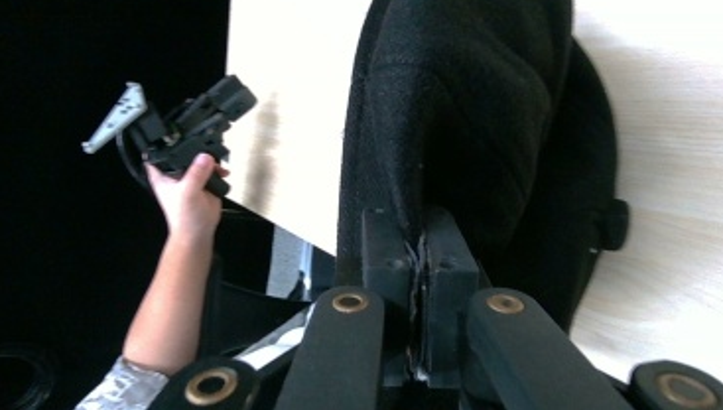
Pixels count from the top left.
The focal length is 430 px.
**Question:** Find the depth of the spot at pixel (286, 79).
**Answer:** about 52.3cm

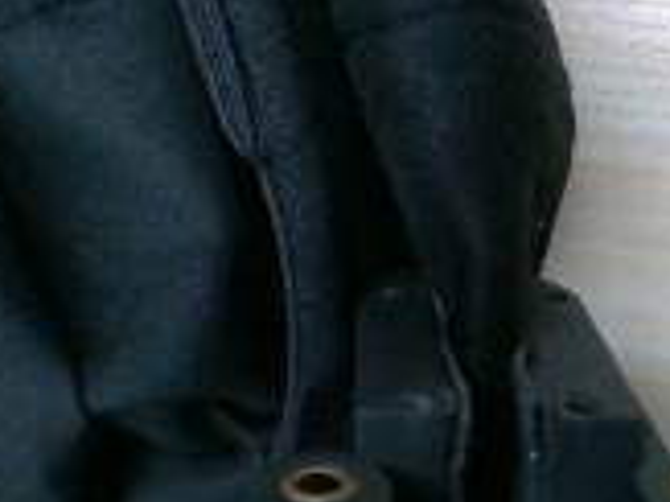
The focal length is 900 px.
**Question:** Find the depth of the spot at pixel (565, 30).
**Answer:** about 12.6cm

